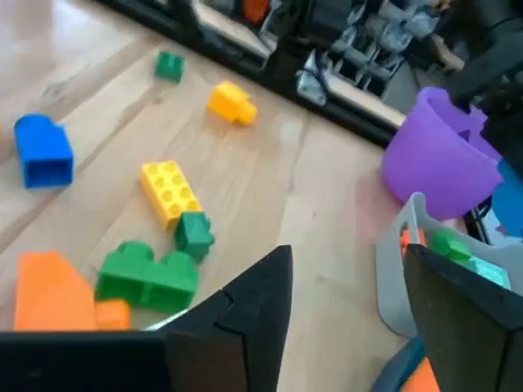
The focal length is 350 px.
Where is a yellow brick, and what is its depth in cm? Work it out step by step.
Location: (162, 180)
Edges: (150, 201), (187, 181)
Size in the image = sqrt((187 - 150)^2 + (201 - 181)^2) = 42 px
True size ≈ 3.6 cm
Depth = focal length * true size / size in the image = 350 * 3.6 / 42 = 30.0 cm
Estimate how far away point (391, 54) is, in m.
2.03
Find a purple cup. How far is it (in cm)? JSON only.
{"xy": [440, 159], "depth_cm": 44.1}
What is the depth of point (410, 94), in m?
3.33
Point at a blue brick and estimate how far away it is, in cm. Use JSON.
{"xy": [46, 157], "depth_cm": 26.4}
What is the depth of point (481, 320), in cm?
6.5
